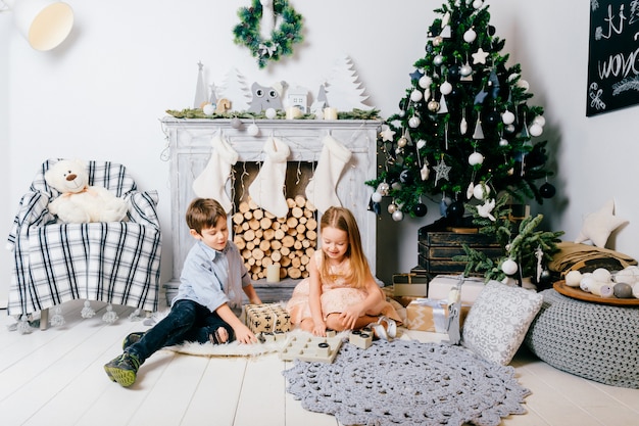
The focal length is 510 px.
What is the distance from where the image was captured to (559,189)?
3246 millimetres

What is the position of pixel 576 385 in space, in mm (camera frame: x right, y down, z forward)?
(983, 660, 1935)

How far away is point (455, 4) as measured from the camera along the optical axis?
3.21 m

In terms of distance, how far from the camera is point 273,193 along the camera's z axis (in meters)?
3.28

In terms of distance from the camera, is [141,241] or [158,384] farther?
[141,241]

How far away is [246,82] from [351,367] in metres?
2.27

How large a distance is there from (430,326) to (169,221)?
200 centimetres

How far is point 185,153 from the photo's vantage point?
3.21 meters

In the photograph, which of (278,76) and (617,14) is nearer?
(617,14)

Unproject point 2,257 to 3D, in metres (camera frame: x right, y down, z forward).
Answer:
(-2.04, 0.29, 3.25)

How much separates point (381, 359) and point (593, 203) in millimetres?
1636

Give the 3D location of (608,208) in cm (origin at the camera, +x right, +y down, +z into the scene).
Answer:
(152, -2, 266)

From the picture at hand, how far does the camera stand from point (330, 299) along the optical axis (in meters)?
2.56

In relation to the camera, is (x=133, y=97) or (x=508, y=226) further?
(x=133, y=97)

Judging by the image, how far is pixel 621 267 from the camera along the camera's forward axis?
2.39 meters

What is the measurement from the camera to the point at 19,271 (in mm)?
2615

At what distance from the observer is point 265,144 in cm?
324

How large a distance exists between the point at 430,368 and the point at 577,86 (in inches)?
79.5

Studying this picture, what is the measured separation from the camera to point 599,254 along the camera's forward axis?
2.48 m

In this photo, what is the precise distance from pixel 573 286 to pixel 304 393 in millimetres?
1267

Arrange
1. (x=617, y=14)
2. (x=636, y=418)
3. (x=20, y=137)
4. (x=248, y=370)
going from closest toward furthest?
(x=636, y=418) → (x=248, y=370) → (x=617, y=14) → (x=20, y=137)

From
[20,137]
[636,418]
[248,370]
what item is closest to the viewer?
[636,418]

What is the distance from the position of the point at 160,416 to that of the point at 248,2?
2.88 meters
